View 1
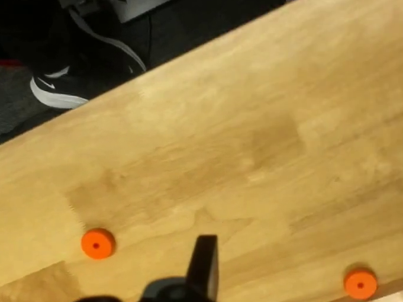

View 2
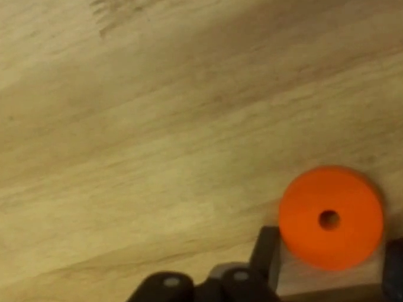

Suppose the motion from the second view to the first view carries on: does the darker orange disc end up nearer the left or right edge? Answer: left
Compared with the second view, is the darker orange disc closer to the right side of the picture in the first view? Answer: no
